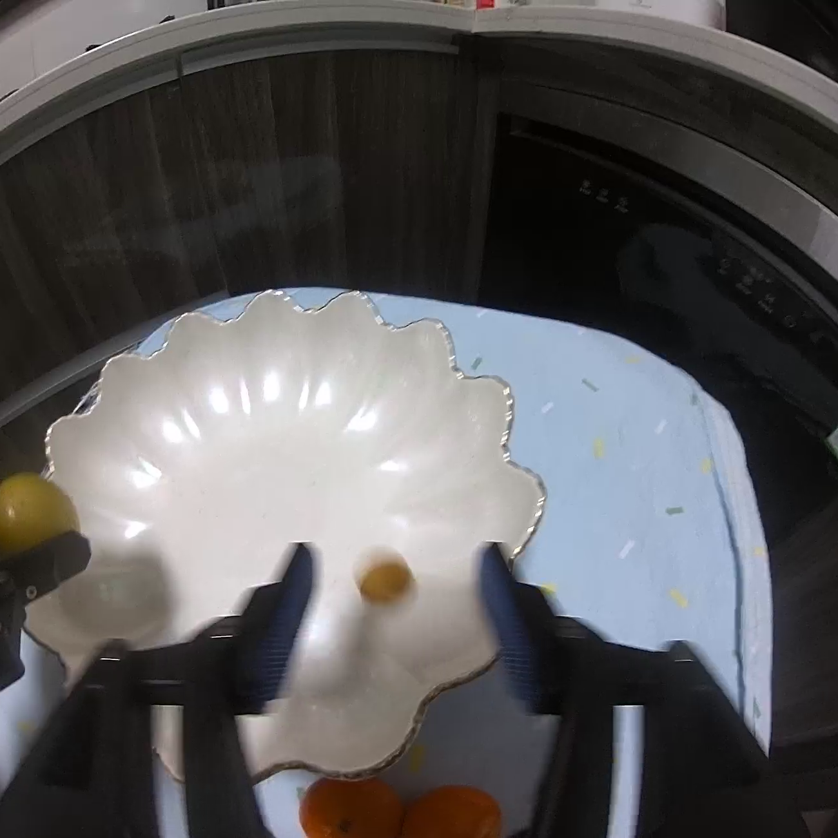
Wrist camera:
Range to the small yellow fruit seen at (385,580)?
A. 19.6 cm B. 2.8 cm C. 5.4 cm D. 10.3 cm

A

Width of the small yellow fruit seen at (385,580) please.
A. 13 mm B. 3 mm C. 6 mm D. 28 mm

D

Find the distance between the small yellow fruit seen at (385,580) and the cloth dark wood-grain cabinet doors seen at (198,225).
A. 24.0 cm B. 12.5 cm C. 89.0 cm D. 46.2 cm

D

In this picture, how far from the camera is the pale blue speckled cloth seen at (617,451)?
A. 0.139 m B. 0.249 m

B

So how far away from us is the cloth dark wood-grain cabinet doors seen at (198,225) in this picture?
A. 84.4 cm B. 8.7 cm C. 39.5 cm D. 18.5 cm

C

